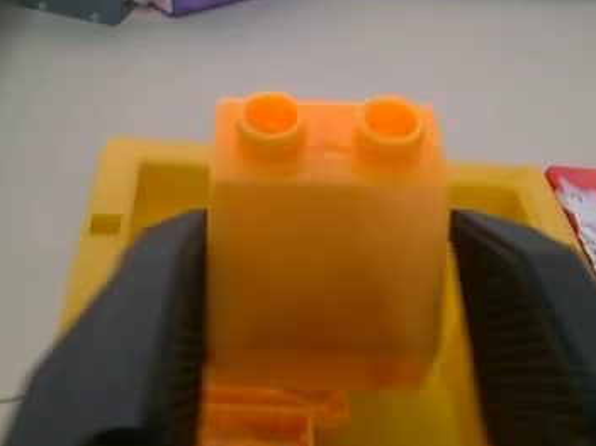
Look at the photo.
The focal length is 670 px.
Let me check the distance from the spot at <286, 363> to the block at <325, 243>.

21 mm

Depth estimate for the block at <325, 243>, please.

93 mm

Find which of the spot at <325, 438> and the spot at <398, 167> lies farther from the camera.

the spot at <325, 438>

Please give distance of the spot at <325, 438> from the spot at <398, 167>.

126 mm

